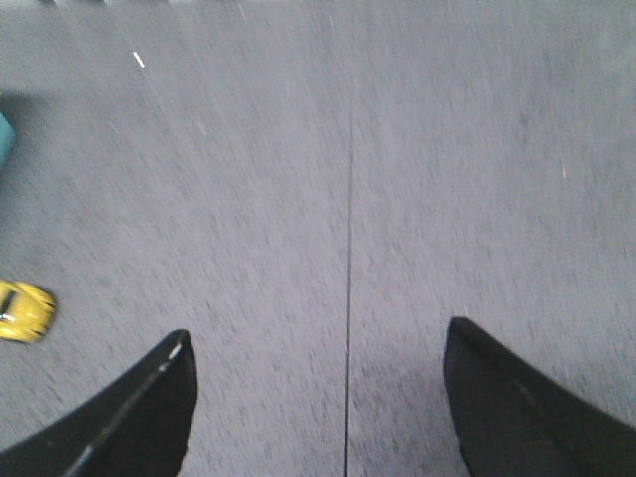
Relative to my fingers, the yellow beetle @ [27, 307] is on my left.
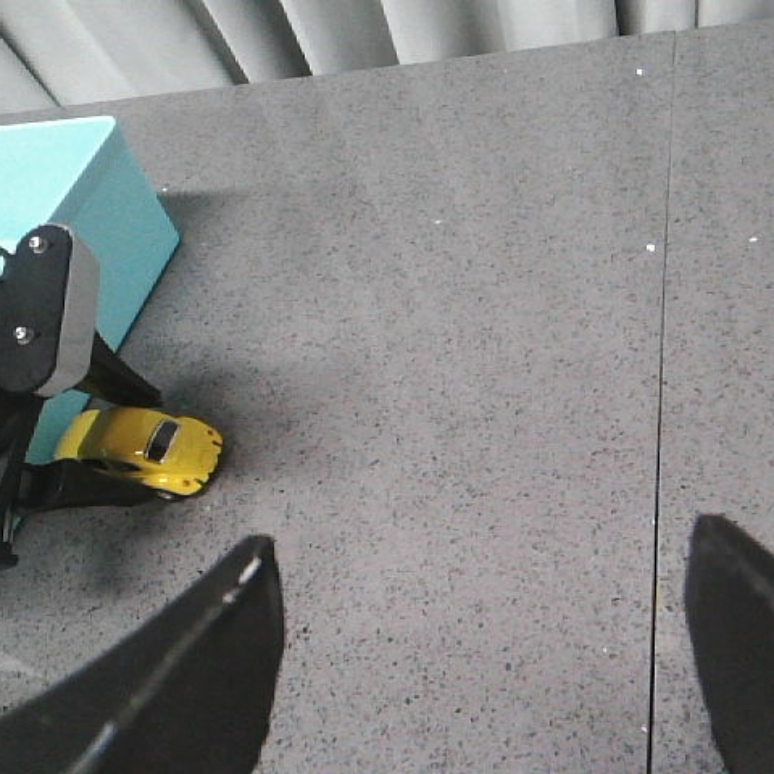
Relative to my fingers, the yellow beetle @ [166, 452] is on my left.
